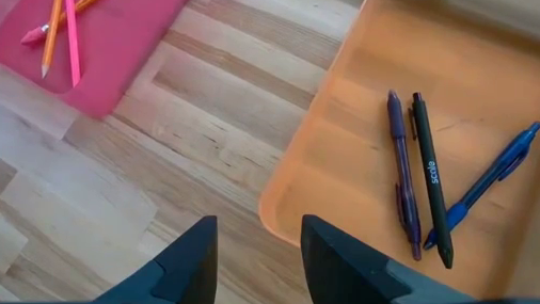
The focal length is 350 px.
[request] To nest the blue pen at (x=509, y=159) onto the black pen at (x=417, y=112), which horizontal direction must the blue pen at (x=509, y=159) move as the camera sees it: right or left?
[reply] left
[request] Imagine looking back at the camera from the far side of the scene. Would the blue pen at (x=509, y=159) be on your left or right compared to the black pen at (x=417, y=112)?
[reply] left
[request] A card covers exactly one half of the image, right or left. Which half must it be if the purple pen at (x=406, y=196) is hidden?
[reply] right
